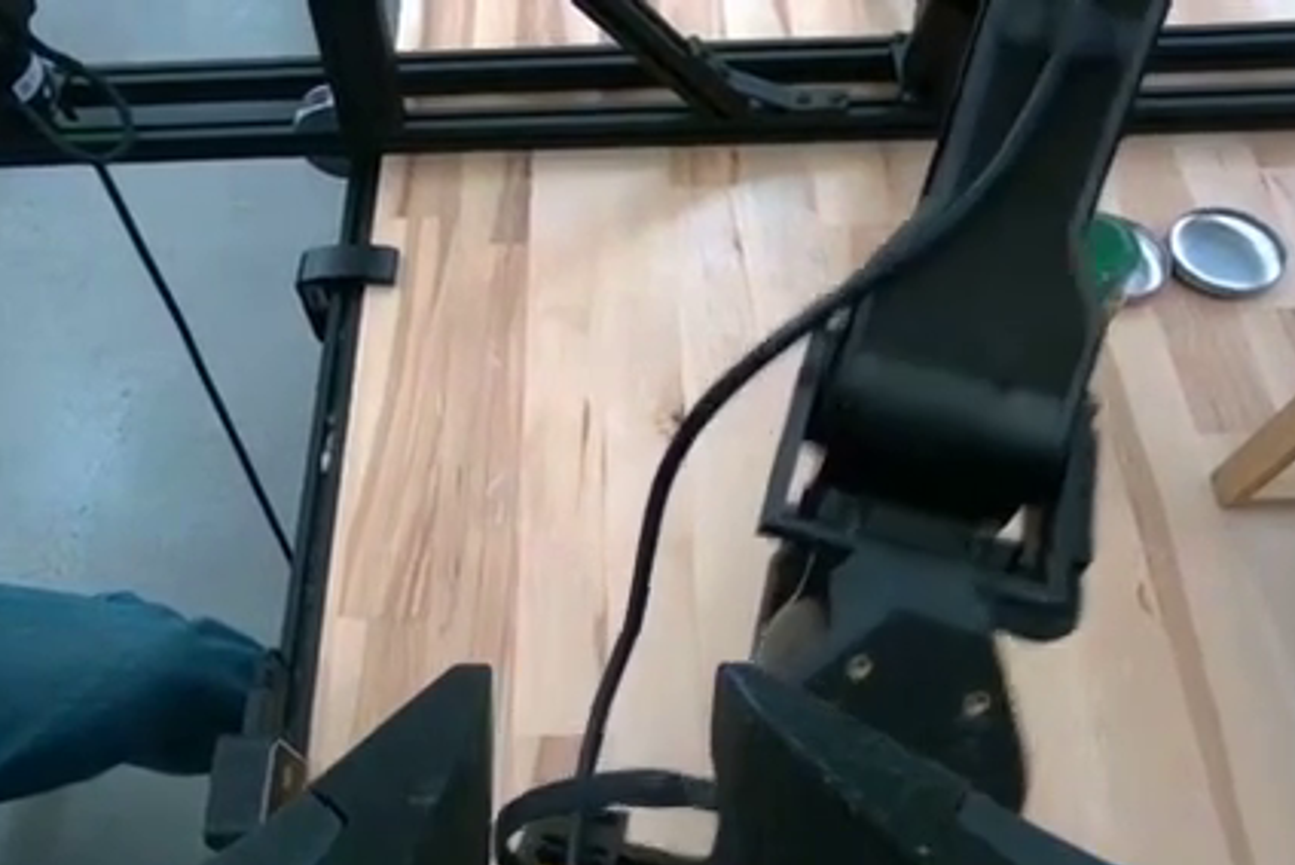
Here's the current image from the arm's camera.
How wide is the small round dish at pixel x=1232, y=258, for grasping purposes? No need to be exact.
6cm
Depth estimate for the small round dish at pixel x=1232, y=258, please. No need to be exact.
55cm
